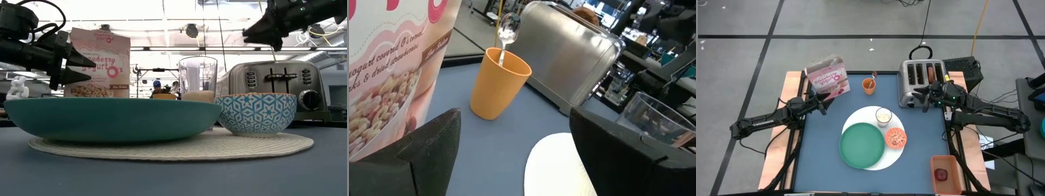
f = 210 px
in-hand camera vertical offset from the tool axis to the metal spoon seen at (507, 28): 1.9 centimetres up
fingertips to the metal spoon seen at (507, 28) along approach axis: 27.1 centimetres
